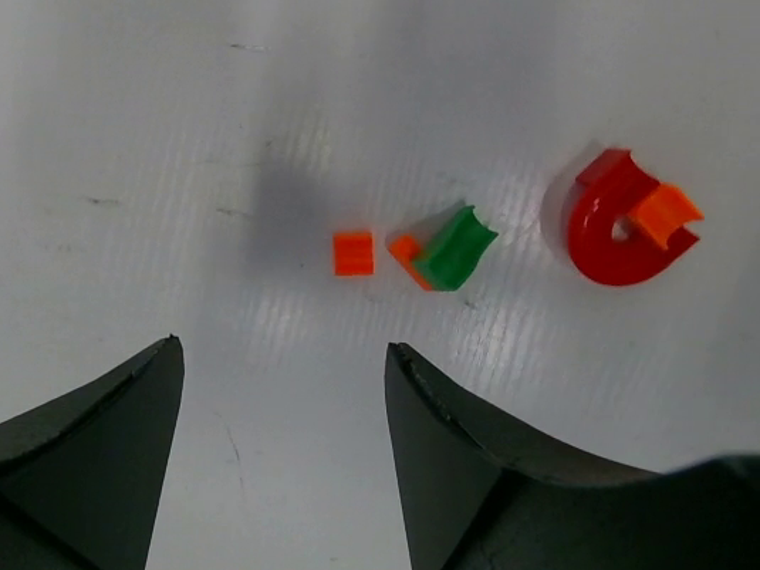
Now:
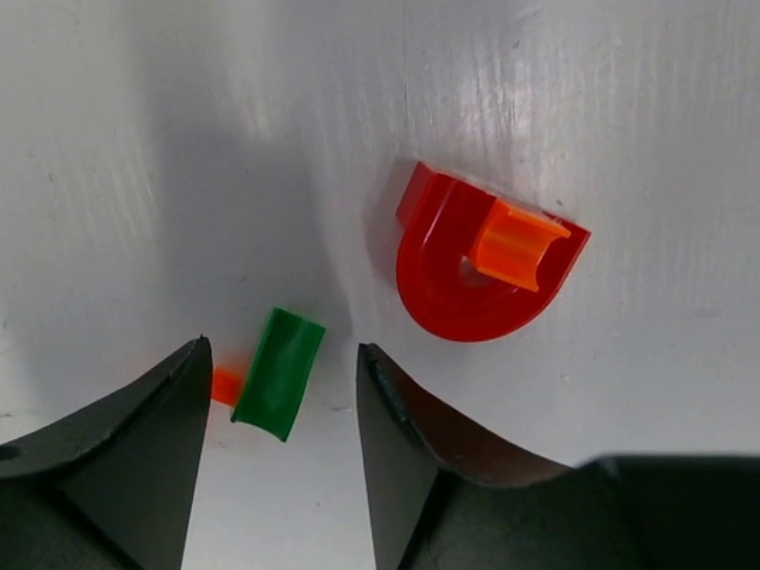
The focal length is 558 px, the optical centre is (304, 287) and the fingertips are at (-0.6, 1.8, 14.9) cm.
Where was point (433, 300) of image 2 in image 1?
[590, 252]
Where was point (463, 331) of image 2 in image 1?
[608, 278]
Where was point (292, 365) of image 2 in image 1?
[470, 247]
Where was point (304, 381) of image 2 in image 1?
[475, 260]
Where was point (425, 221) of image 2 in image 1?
[606, 185]
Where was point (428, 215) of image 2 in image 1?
[609, 181]
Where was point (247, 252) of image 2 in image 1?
[468, 159]
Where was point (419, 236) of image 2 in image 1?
[593, 199]
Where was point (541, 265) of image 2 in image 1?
[673, 233]
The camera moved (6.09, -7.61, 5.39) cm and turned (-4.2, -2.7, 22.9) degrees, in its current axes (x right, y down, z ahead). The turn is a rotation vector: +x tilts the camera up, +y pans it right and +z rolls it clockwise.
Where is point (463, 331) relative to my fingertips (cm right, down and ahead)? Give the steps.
Same point in image 1: (608, 278)
Lens distortion: small
Without the rotation = (608, 278) rotated by (4.2, 2.7, -22.9) degrees = (609, 109)
Parallax in y = 109 − 331 = -222 px
Pixels from centre = 109 − 287 = -178 px
Depth = (focal length × move down − pixels from centre × move ahead) / parallax = (558 × (-7.61) − (-178) × 5.39) / (-222) = (-4246.38 − (-959.42)) / (-222) = -3286.96 / (-222) = 14.8 cm
Right of the camera = (x − centre x) × depth / focal length = (463 − 304) × 14.8 / 558 = 4.2 cm
Down from the camera = (y − centre y) × depth / focal length = (331 − 287) × 14.8 / 558 = 1.2 cm
Offset = (right, down, depth) − fingertips = (4.2, 1.2, 14.8) − (-0.6, 1.8, 14.9) = (4.8, -0.6, -0.1) cm
Between the fingers? maybe
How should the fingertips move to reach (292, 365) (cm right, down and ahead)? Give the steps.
Same point in image 1: (470, 247)
Lens distortion: small
Without the rotation = (470, 247) rotated by (4.2, 2.7, -22.9) degrees = (463, 137)
Parallax in y = 137 − 365 = -228 px
Pixels from centre = 137 − 287 = -150 px
Depth = (focal length × move down − pixels from centre × move ahead) / parallax = (558 × (-7.61) − (-150) × 5.39) / (-228) = (-4246.38 − (-808.5)) / (-228) = -3437.88 / (-228) = 15.1 cm
Right of the camera = (x − centre x) × depth / focal length = (292 − 304) × 15.1 / 558 = -0.3 cm
Down from the camera = (y − centre y) × depth / focal length = (365 − 287) × 15.1 / 558 = 2.1 cm
Offset = (right, down, depth) − fingertips = (-0.3, 2.1, 15.1) − (-0.6, 1.8, 14.9) = (0.3, 0.3, 0.2) cm
Between the fingers? yes
